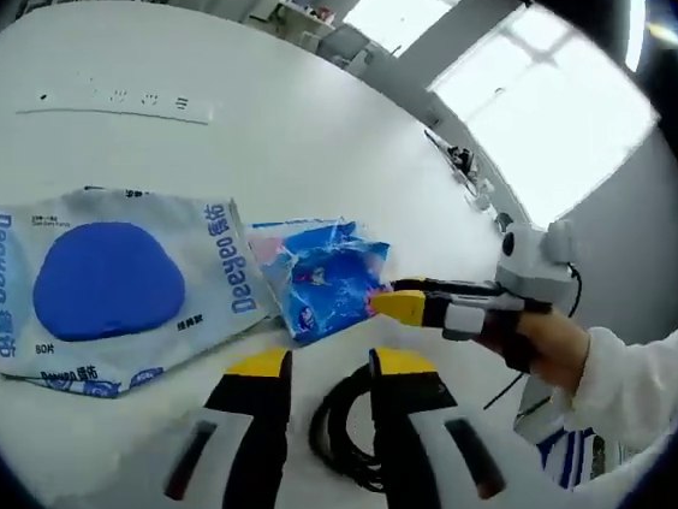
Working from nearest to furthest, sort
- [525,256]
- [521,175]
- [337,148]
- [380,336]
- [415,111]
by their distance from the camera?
[525,256] < [380,336] < [337,148] < [521,175] < [415,111]

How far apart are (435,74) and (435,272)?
252.3 centimetres

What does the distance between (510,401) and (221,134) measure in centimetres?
63.7

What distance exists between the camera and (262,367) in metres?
0.09

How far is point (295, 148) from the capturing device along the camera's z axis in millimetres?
307

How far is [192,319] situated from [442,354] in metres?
0.28

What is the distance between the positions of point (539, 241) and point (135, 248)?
0.983ft

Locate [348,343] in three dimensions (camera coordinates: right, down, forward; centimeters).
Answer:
(0.8, 7.8, 21.2)

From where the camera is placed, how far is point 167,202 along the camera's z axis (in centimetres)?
14.9

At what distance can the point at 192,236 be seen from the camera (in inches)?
6.18

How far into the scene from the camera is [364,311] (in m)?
0.23

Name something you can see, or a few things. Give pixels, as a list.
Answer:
- larger white wipes pack (113, 284)

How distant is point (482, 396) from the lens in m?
0.30

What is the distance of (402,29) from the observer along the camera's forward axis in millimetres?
2122

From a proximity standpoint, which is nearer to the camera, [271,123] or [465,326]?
[465,326]

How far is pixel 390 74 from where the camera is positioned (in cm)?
223.8

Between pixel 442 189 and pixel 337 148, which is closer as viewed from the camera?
pixel 337 148

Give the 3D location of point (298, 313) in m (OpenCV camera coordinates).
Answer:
(-0.028, 0.042, 0.177)
